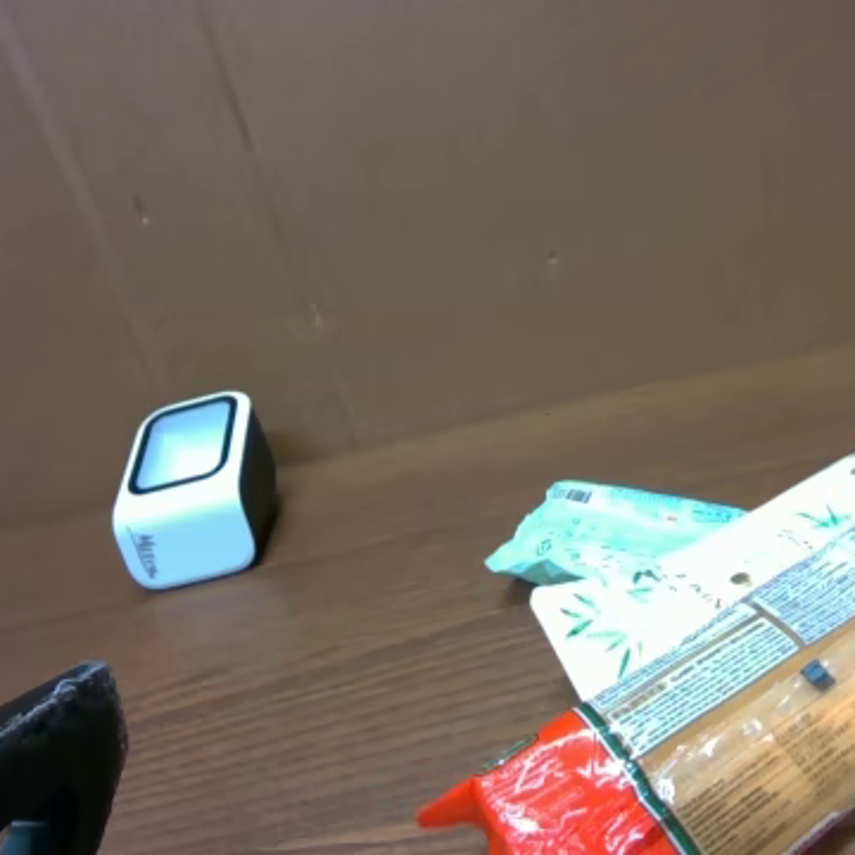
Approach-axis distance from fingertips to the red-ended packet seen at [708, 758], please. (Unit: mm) Around 109 mm forward.
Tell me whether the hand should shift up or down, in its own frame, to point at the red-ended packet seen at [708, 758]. Shift down.
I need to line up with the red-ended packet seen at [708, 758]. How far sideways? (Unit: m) Estimate: 0.067 m right.
